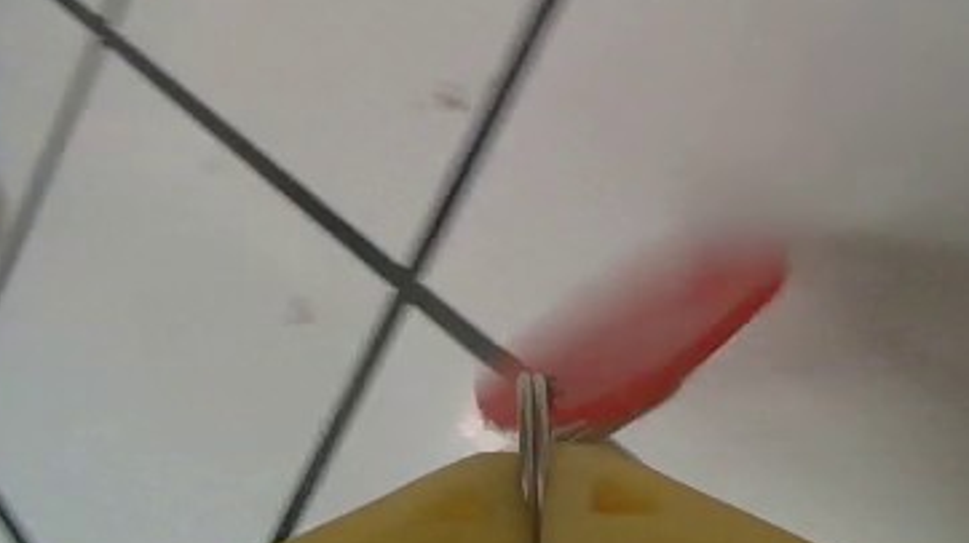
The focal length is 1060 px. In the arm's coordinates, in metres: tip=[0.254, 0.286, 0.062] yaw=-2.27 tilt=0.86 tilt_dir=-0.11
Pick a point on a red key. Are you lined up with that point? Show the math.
Red key: pixel (635, 330)
Spot straight below the gripper: (759, 455)
Offset right in the picture ≈ -0.017 m
Offset up in the picture ≈ 0.017 m
Picture right, in the arm's axes = (cos(yaw), sin(yaw)) = (cos(-2.27), sin(-2.27)) = (-0.644, -0.765)
Picture up, in the arm's axes = (-sin(yaw), cos(yaw)) = (0.765, -0.644)
Move = offset right × picture right + offset up × picture up = -0.017 × (-0.644, -0.765) + 0.017 × (0.765, -0.644) = (0.024, 0.002) m
New position = tip + move = (0.254, 0.286) + (0.024, 0.002) = (0.278, 0.288) m
Length of the move = √(0.024² + 0.002²) = 0.024 m
Lined up (within 0.02 m)? 0.024 ≥ 0.02, so no
